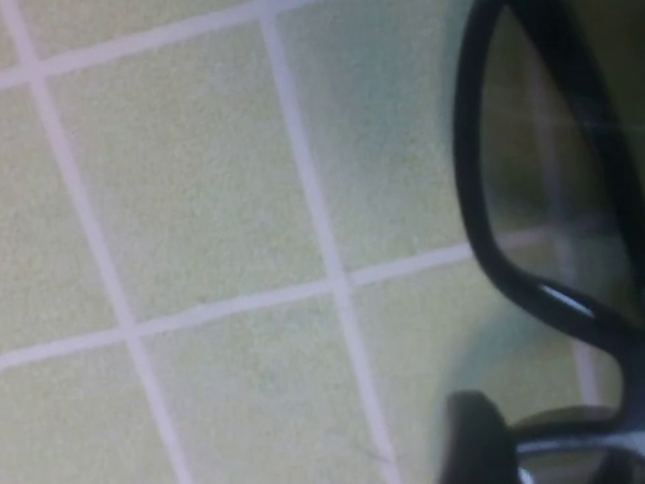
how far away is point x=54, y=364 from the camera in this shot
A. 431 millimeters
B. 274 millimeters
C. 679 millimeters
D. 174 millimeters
D
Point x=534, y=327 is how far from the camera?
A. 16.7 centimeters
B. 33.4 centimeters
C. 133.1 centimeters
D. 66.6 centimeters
A
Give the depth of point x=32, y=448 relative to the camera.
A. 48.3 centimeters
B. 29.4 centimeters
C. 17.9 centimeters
C
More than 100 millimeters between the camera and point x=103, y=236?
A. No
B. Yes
B
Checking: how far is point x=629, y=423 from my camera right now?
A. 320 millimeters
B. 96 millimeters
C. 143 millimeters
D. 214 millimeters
C
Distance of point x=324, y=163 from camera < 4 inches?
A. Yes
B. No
B
